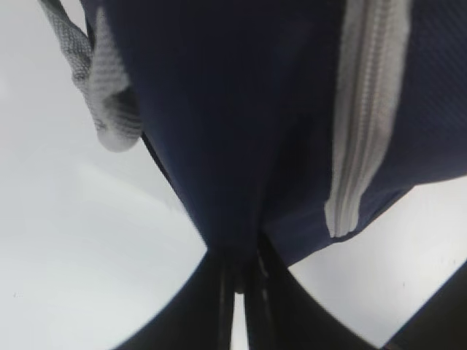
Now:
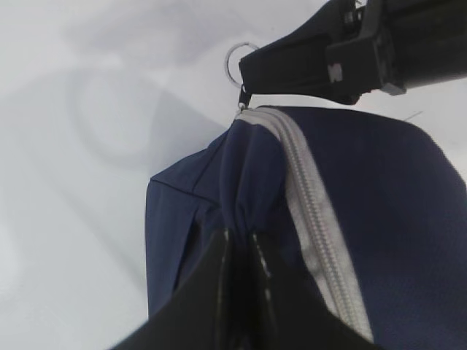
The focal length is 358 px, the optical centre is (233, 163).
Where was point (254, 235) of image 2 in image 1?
moved
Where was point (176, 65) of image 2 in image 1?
out of view
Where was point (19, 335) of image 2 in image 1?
[25, 190]
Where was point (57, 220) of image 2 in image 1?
[47, 72]
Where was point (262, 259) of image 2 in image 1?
on the gripper
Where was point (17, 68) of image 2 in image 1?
out of view
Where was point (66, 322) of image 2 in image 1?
[71, 175]
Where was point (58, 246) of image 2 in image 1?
[51, 99]
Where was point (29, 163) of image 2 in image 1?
[10, 14]
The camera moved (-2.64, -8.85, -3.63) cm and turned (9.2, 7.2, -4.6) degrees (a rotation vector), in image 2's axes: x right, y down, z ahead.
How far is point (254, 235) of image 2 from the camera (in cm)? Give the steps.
In image 1: it moved, so can't triangulate
Depth by eye ≈ 11.1 cm
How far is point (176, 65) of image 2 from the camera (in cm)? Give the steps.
In image 1: out of view, so can't triangulate
Depth by eye ≈ 35.2 cm
